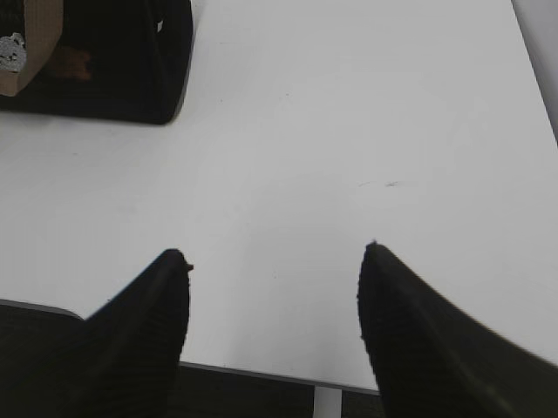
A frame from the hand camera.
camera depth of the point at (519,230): 387 mm
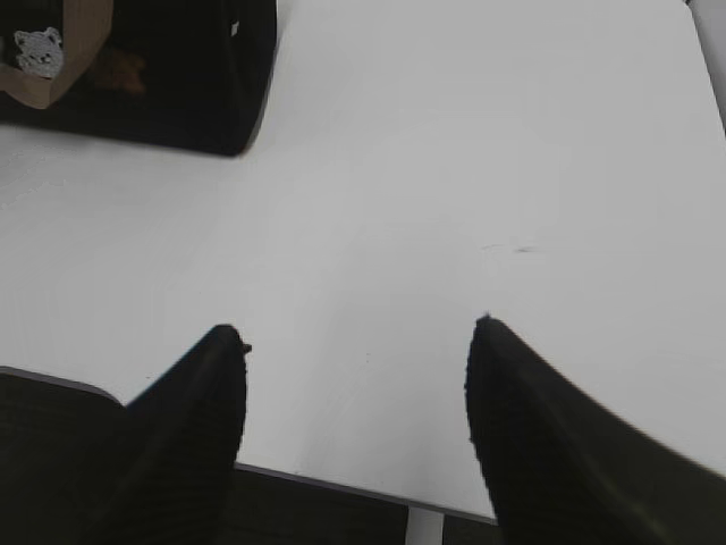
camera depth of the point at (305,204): 410 mm
